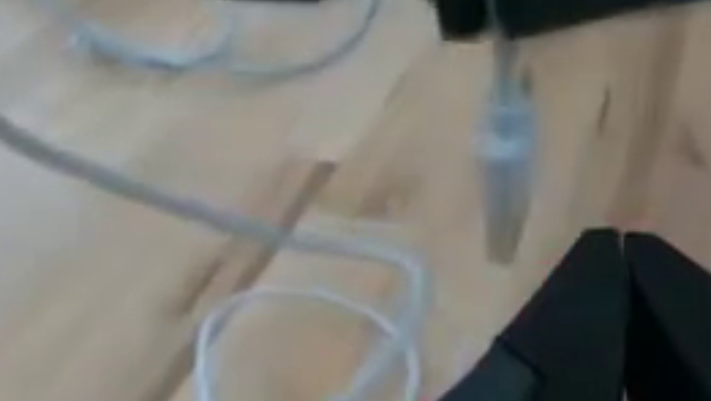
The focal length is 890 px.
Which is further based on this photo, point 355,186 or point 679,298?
point 355,186

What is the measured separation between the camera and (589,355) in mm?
71

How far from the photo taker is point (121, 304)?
0.34 metres

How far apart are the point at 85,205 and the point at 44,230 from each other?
1.9 cm

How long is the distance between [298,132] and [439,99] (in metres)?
0.07

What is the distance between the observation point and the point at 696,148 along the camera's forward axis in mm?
360

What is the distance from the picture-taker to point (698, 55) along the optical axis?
0.41 m

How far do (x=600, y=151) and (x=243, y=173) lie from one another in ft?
0.51

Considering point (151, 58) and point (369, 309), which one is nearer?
point (369, 309)

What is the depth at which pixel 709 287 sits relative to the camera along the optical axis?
84 millimetres

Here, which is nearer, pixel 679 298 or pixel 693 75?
pixel 679 298

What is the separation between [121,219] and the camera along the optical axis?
384 mm

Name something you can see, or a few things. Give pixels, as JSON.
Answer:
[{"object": "plug", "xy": [513, 159]}]

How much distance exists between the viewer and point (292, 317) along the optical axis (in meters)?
0.32

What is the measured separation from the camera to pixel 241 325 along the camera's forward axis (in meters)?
0.33

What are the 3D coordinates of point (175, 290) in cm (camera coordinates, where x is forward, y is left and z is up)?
(34.5, 6.2, -3.2)

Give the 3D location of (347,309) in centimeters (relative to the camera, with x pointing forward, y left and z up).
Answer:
(32.3, 0.1, -3.8)

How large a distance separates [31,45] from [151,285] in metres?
0.23
